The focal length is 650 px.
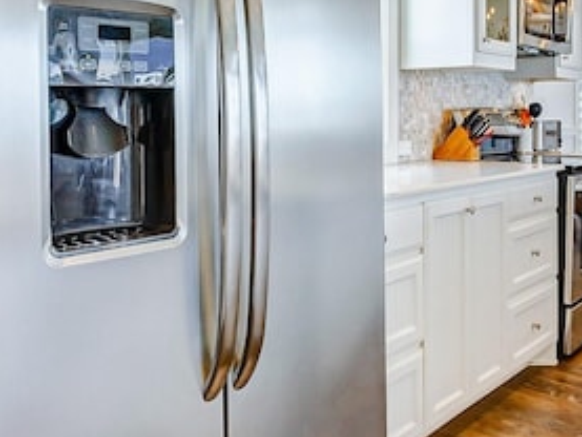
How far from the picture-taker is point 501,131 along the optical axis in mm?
3366

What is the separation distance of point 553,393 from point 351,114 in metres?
1.96

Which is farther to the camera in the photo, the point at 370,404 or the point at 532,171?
the point at 532,171

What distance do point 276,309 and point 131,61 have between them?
0.50 meters

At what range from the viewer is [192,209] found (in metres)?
1.02

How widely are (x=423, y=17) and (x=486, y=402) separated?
1.67 m

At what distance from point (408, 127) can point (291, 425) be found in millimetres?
2123

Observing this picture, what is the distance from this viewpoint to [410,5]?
9.73 ft

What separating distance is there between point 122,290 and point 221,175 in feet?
0.73

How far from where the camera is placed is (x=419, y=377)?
2171 mm

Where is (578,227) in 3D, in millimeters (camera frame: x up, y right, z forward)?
(-33, 1330, 3037)

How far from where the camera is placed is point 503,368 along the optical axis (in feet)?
8.72

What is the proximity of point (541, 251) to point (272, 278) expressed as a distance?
2017mm

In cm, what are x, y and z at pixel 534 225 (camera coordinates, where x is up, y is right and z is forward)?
(-2, 103, 277)

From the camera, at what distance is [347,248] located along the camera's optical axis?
1.33 m

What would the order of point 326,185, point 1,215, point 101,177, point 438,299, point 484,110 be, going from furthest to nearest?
point 484,110
point 438,299
point 326,185
point 101,177
point 1,215

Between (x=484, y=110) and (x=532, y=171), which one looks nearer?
(x=532, y=171)

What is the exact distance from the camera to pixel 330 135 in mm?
1257

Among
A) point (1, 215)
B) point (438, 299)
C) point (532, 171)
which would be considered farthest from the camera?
point (532, 171)

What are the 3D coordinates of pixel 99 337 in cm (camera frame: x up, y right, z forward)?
(-16, -26, 94)

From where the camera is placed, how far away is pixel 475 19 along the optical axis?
283 centimetres

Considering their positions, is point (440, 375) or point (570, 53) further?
point (570, 53)

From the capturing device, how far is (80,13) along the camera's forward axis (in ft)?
2.89
